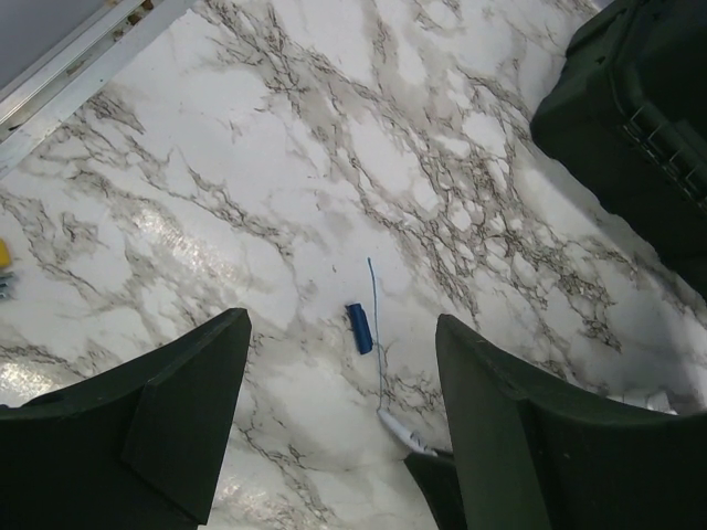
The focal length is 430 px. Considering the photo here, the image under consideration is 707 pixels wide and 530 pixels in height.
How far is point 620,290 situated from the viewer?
497mm

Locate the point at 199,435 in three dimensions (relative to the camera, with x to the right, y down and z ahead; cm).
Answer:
(-3.8, 4.0, 10.5)

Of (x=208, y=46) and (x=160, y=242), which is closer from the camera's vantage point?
(x=160, y=242)

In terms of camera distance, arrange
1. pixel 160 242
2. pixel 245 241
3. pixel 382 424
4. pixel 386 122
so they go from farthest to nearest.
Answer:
pixel 386 122 > pixel 382 424 > pixel 245 241 > pixel 160 242

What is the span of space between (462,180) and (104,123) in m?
0.309

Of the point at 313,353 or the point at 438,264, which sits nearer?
the point at 313,353

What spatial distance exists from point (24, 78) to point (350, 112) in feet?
0.803

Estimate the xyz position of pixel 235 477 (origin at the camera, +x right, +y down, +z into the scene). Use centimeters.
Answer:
(-9.0, 15.5, 32.2)

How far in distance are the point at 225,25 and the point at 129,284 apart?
0.721 feet

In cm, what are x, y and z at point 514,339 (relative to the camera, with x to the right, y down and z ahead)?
(15.8, 6.9, 43.3)

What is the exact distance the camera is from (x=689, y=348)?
537mm

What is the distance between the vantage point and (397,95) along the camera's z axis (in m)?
0.404

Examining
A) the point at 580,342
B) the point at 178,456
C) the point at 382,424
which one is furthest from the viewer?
the point at 580,342

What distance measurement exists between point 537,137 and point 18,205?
1.518 ft

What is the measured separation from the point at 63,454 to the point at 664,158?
45.7 cm

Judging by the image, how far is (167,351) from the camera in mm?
104

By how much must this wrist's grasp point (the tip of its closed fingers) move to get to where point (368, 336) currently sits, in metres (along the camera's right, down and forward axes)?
(0.016, 0.037, 0.215)

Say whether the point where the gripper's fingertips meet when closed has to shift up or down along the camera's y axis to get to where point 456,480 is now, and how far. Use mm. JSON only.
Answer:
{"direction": "down", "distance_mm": 128}

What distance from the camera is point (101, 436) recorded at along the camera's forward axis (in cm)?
6.5

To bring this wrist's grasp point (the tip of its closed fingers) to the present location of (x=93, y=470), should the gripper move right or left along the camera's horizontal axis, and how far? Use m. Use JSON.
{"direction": "left", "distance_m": 0.033}

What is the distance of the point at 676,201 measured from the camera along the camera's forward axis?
16.08 inches

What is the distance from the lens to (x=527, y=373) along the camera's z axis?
9.2 centimetres

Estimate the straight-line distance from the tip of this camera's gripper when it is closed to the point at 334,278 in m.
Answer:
0.217

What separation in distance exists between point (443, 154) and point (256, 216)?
0.193 meters

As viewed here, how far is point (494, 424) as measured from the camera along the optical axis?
86mm

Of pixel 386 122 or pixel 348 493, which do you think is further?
pixel 386 122

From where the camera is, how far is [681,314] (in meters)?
0.536
